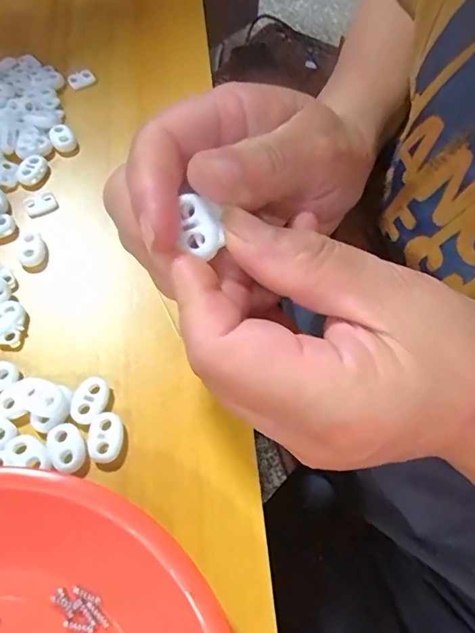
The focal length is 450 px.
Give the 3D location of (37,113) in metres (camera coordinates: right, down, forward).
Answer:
(-0.135, -0.137, 0.306)

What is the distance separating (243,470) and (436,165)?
0.519ft

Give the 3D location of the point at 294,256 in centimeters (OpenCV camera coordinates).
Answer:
(1.6, -1.7, 13.0)

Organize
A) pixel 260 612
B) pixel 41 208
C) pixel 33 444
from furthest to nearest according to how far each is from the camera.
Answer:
1. pixel 41 208
2. pixel 33 444
3. pixel 260 612

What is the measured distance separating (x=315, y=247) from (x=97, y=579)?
154 mm

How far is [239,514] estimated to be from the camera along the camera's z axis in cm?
19.6

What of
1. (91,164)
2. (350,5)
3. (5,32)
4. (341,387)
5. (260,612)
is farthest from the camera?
(350,5)

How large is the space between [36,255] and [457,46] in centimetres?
22.5

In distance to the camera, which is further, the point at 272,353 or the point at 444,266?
the point at 444,266

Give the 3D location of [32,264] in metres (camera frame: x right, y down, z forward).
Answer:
(-0.113, -0.029, 0.250)

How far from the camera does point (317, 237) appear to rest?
0.437 feet

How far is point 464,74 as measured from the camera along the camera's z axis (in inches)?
7.30

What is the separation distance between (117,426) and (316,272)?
12.6 centimetres

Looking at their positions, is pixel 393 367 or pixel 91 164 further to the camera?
pixel 91 164

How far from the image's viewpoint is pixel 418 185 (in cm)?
20.3

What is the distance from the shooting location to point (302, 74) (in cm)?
68.8

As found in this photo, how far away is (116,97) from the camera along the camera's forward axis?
0.343 m

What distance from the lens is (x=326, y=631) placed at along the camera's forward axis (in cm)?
23.0

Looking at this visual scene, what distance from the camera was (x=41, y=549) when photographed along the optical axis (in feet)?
0.589

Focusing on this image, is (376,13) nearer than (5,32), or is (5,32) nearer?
(376,13)

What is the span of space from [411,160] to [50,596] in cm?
23.7

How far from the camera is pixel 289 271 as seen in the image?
0.422 feet

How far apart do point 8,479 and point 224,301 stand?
0.121 m
